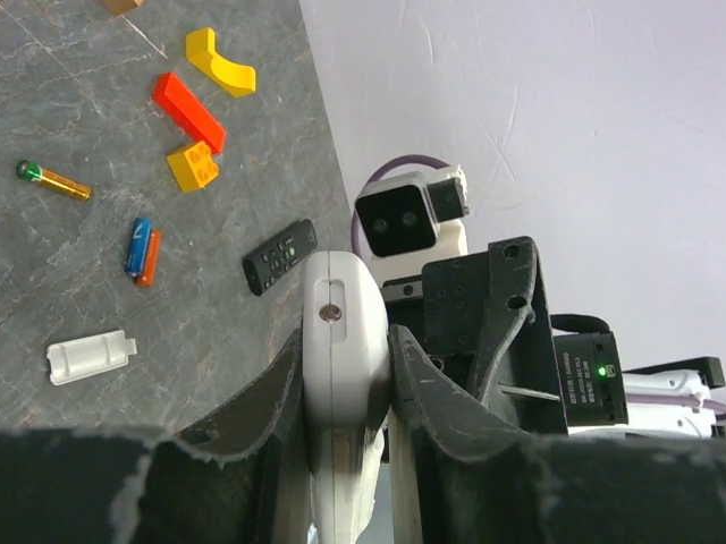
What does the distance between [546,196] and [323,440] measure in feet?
2.31

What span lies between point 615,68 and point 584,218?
207mm

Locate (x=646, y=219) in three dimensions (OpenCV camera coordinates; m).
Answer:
(0.409, -0.076, 0.709)

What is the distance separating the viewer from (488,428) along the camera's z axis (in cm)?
7.4

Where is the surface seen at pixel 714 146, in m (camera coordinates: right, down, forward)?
(0.470, -0.168, 0.656)

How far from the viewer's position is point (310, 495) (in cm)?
12.3

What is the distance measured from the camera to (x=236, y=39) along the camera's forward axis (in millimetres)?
516

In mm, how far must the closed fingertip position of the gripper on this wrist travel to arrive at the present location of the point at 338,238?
576

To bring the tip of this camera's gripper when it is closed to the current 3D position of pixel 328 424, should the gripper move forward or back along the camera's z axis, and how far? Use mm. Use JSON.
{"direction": "back", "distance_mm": 43}

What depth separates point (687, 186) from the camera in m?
0.68

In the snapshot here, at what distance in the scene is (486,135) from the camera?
2.379ft

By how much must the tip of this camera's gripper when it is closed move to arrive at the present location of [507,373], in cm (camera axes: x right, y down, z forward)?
(6.5, 2.4, 5.9)

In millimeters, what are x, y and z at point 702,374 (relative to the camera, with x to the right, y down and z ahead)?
(310, 94, 447)

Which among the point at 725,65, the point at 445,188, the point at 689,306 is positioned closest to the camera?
the point at 445,188

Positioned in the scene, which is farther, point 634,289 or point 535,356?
point 634,289

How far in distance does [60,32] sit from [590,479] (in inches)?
15.35

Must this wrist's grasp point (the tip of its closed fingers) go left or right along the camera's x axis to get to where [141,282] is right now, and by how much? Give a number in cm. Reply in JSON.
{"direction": "left", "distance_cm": 15.4}

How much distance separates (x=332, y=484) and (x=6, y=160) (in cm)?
27.2

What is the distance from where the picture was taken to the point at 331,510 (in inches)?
4.69

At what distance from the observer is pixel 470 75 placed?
0.70 m

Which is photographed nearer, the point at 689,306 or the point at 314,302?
the point at 314,302

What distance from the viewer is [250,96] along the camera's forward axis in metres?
0.53

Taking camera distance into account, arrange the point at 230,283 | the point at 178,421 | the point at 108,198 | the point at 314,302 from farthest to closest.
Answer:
the point at 230,283 > the point at 178,421 > the point at 108,198 > the point at 314,302

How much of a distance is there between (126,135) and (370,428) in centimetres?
33.0

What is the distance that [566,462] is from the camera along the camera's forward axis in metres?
0.03

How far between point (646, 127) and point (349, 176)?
429mm
